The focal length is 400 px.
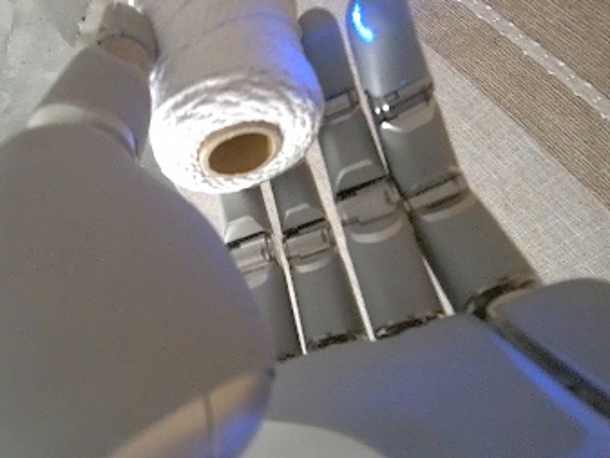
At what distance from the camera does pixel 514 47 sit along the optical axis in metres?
0.47

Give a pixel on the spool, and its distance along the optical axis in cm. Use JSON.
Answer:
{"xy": [221, 53], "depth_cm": 10.2}

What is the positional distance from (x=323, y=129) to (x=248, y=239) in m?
0.04

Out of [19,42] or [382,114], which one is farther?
[19,42]

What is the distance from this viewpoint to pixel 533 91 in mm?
468

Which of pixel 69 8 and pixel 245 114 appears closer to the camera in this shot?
pixel 245 114

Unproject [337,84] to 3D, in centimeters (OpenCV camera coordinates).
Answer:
(0.8, -4.0, 12.8)

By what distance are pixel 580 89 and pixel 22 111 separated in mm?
1145

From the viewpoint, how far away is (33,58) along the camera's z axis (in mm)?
896

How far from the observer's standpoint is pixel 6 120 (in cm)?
94.1

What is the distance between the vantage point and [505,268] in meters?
0.10

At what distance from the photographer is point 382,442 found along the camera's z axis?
0.06 metres

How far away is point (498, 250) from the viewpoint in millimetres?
103

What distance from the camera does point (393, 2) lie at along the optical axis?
11.4cm

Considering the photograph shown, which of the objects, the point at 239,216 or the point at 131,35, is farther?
the point at 239,216

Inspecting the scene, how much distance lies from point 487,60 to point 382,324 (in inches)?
17.71

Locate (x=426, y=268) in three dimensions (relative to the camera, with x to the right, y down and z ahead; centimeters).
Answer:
(2.9, 1.0, 11.1)
